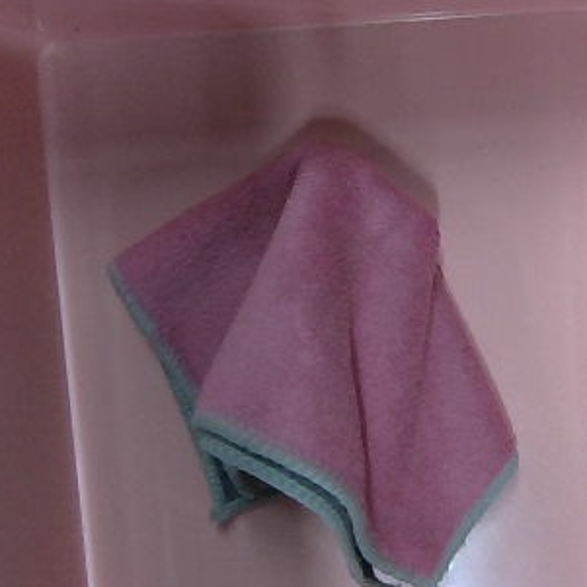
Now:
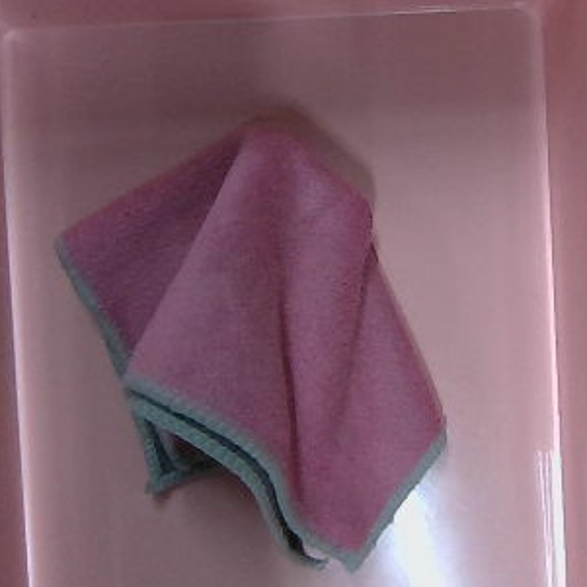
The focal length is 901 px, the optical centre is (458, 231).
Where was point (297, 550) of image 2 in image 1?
[370, 577]
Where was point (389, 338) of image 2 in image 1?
[457, 357]
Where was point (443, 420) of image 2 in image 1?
[514, 438]
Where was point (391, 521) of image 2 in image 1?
[463, 543]
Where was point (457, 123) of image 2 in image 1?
[522, 132]
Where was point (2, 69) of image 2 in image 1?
[43, 85]
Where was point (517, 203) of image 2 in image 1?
[586, 214]
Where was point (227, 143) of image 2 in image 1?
[282, 158]
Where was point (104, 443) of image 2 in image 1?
[164, 470]
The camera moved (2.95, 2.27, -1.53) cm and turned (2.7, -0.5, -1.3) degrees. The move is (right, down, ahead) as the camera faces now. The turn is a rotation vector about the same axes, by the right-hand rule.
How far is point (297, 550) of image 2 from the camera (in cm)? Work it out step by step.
Match in image 1: (370, 577)
Lens distortion: small
Without the rotation = (370, 577) rotated by (-2.7, 0.5, 1.3) degrees = (368, 624)
Shift in y = 624 - 550 = 74 px
Pixels from centre = 624 - 231 = 393 px
Depth = (focal length · move down - pixels from centre · move ahead) / shift = (901 · 2.27 - 393 · (-1.53)) / 74 = (2045.27 - (-601.29)) / 74 = 2646.56 / 74 = 35.8 cm
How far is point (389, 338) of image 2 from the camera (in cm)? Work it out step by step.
Match in image 1: (457, 357)
Lens distortion: small
Without the rotation = (457, 357) rotated by (-2.7, 0.5, 1.3) degrees = (462, 401)
Shift in x = 462 - 389 = 73 px
Pixels from centre = 462 - 458 = 4 px
Depth = (focal length · move right - pixels from centre · move ahead) / shift = (901 · 2.95 - 4 · (-1.53)) / 73 = (2657.95 - (-6.12)) / 73 = 2664.07 / 73 = 36.5 cm
